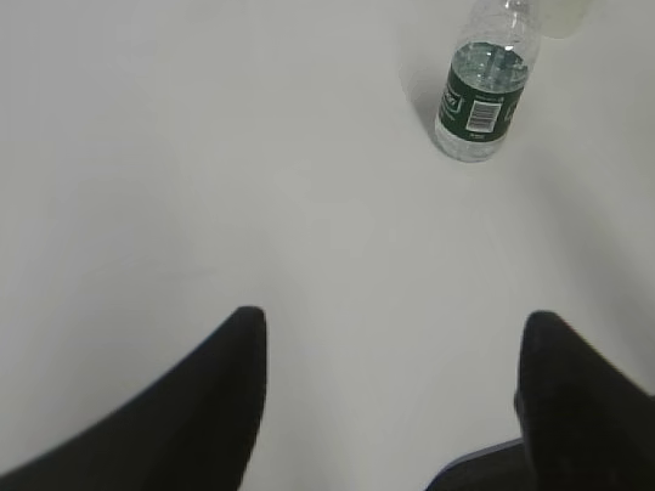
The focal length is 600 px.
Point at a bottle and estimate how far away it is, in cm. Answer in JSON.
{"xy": [498, 46], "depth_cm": 38.7}
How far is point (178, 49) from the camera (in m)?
0.536
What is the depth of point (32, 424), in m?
0.313
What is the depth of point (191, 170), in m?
0.440
